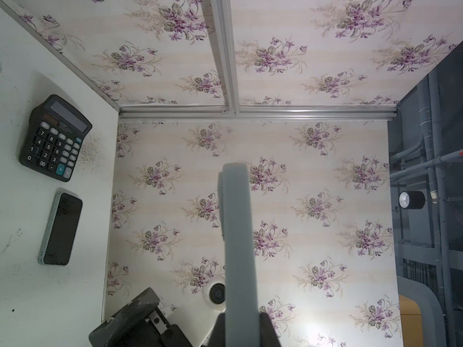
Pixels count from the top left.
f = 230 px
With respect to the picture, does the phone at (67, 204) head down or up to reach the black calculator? Up
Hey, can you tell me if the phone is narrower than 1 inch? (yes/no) No
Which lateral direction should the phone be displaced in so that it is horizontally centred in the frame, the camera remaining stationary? Right
